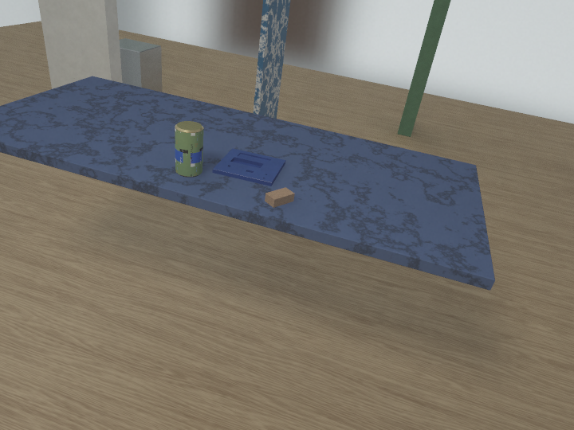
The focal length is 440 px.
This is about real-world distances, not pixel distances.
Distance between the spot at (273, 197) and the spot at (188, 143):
23.6 centimetres
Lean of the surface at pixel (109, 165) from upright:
90°
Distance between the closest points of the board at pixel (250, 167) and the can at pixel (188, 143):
2.5 centimetres
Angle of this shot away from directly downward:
58°
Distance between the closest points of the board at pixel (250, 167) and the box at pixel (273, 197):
5.0 centimetres
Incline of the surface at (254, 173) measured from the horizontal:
2°
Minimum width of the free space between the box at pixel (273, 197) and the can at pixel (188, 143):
18.7 centimetres
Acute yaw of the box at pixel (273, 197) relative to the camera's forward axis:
45°
